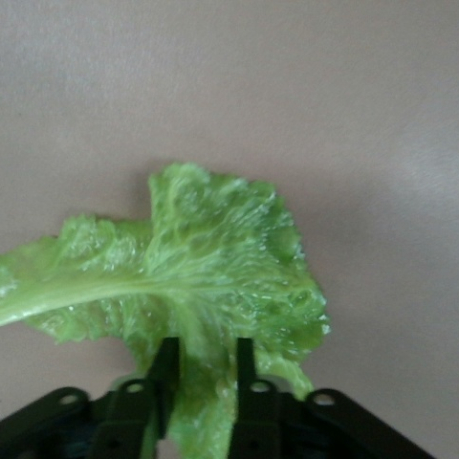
To aim at the crinkled green lettuce, where should the TCP go, across and up or down, in centimetres? Answer in a sentence.
Answer:
To aim the arm at the crinkled green lettuce, jog it 0.2 cm to the right and 4.7 cm up.
